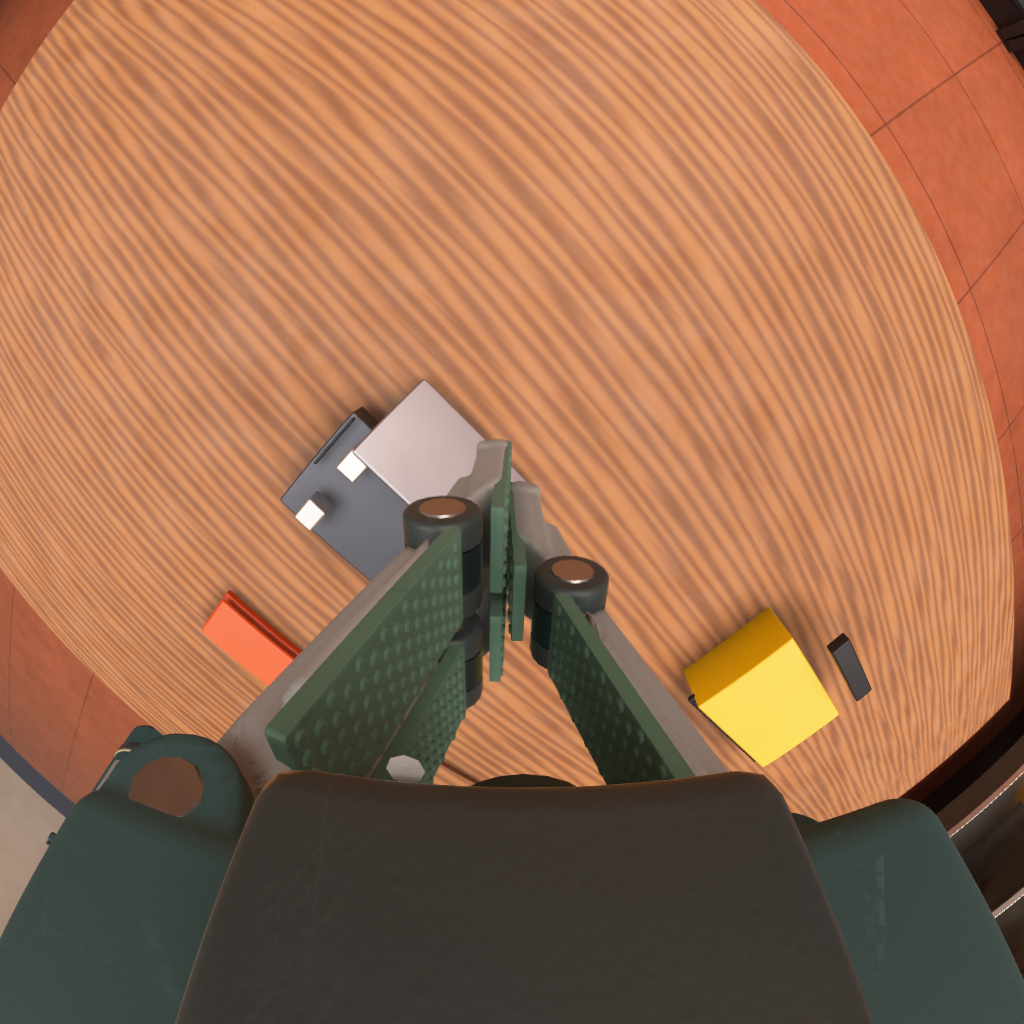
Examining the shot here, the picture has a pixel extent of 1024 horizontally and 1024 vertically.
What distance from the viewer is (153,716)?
0.45 m

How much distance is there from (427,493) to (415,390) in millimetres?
68

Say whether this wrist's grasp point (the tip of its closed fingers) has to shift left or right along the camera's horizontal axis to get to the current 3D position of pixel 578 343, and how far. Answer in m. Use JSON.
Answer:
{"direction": "right", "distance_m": 0.045}

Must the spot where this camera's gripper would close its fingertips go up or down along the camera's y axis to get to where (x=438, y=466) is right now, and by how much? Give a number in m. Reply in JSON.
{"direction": "up", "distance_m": 0.037}

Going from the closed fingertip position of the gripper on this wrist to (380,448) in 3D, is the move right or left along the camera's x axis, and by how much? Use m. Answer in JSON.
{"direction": "left", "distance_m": 0.080}

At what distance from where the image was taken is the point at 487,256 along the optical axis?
274 mm

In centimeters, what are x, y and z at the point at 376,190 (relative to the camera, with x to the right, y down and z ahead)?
(-8.9, -21.0, 25.3)

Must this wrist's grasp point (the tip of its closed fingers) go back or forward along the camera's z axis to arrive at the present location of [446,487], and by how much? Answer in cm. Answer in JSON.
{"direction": "forward", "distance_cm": 12.7}

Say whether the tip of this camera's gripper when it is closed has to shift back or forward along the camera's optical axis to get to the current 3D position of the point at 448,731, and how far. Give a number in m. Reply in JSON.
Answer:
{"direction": "back", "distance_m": 0.062}

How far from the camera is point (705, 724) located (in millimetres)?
441

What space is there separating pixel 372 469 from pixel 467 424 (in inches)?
2.80

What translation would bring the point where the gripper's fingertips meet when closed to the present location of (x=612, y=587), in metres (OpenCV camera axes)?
(0.082, 0.052, 0.194)

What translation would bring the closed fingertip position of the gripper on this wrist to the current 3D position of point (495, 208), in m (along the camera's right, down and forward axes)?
(-0.009, -0.201, 0.085)

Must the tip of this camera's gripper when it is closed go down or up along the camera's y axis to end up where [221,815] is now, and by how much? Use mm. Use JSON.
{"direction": "down", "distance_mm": 25}

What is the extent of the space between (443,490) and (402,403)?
0.203ft

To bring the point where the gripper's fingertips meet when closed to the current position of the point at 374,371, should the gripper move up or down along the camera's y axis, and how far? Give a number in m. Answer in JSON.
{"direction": "up", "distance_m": 0.103}

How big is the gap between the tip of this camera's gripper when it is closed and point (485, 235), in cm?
20.7

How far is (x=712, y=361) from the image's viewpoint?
0.984ft

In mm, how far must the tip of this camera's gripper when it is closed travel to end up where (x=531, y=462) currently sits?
160

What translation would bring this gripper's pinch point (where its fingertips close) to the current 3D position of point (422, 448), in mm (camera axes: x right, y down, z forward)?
(-55, -48, 122)
